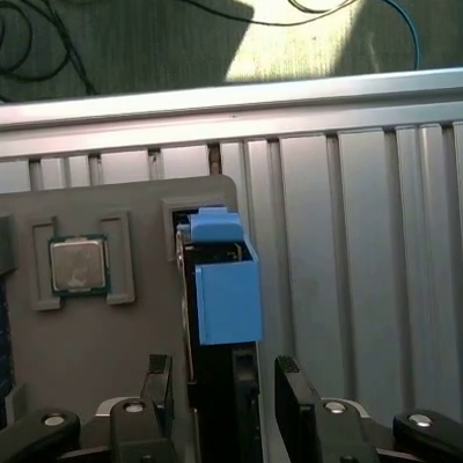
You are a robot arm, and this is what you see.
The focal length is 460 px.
Input: How about the processor chip, does it exceed 0.07m across?
Output: no
